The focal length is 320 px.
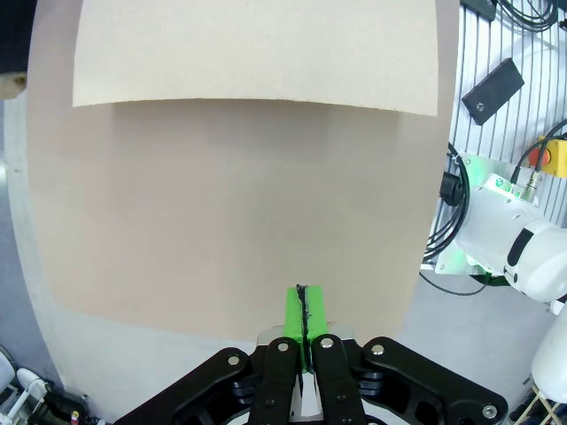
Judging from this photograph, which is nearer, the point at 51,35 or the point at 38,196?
the point at 51,35

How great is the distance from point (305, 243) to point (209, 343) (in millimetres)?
1348

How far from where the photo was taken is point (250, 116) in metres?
0.360

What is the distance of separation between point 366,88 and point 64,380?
258.2 cm

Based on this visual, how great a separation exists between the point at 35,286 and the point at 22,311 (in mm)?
332

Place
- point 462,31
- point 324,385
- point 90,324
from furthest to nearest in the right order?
point 90,324 > point 462,31 > point 324,385

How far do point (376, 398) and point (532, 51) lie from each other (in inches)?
27.93

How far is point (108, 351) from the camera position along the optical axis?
1603 mm

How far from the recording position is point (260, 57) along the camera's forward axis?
227 millimetres

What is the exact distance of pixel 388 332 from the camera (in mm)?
457

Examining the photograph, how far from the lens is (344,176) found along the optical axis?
1.253 feet

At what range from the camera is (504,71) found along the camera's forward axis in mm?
448

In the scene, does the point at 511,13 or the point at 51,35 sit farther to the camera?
the point at 511,13

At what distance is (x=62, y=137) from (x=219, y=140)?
231 mm

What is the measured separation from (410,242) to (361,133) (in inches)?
6.38

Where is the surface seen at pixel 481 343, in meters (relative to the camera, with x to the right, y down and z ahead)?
(1.140, 0.723, 1.472)

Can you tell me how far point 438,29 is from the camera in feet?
1.043

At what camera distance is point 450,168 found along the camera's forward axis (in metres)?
0.512

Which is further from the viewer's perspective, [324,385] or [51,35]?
[51,35]

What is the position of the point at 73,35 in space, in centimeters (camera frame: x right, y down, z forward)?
(-28.1, -24.4, 31.7)

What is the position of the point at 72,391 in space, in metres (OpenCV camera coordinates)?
(-1.563, 1.315, 1.770)

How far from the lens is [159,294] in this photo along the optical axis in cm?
43.8

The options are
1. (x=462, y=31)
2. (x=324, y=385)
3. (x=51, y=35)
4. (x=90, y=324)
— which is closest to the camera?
(x=324, y=385)
